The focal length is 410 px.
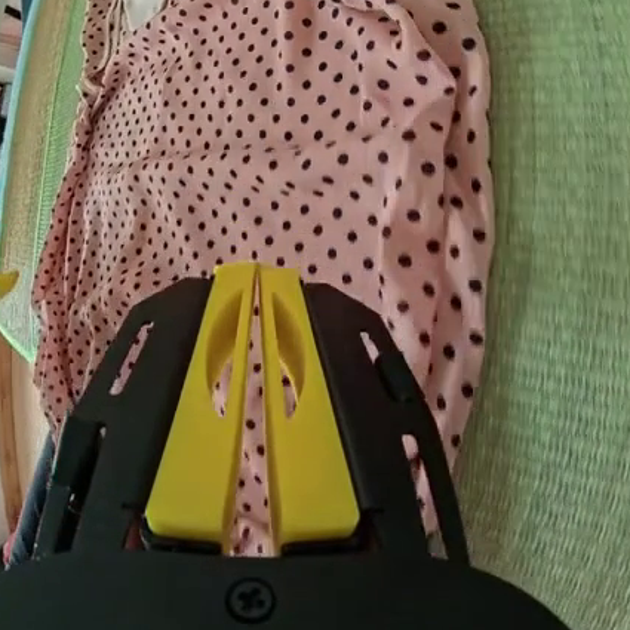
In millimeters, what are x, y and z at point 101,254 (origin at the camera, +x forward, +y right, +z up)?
(405, -229, 64)

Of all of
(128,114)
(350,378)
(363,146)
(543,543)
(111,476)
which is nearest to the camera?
(111,476)

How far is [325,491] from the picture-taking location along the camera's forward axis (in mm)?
69

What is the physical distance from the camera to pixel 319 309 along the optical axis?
0.10 metres

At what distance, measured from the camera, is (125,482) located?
0.06 meters

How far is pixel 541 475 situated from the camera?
0.17 meters

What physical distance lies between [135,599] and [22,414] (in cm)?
309.7

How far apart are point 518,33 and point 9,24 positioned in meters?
1.93

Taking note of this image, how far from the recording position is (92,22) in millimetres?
416

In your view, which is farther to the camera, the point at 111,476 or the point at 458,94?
the point at 458,94

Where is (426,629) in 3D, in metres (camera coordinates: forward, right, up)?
(0.047, 0.016, -0.042)

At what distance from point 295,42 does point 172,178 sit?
0.15m

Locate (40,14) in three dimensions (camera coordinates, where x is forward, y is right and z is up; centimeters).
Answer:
(63.4, -58.9, 67.3)

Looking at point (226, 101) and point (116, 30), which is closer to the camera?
point (226, 101)

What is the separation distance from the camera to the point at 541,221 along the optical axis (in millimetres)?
170

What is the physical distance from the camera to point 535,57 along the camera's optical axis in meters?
0.16

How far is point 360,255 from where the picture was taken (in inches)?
8.63

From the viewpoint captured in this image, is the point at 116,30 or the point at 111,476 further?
the point at 116,30

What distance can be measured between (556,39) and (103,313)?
42.2cm

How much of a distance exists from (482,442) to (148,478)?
0.17 metres

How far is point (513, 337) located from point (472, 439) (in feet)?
0.17

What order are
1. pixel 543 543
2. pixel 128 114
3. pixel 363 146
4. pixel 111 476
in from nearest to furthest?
1. pixel 111 476
2. pixel 543 543
3. pixel 363 146
4. pixel 128 114

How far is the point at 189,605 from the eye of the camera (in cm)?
4.5
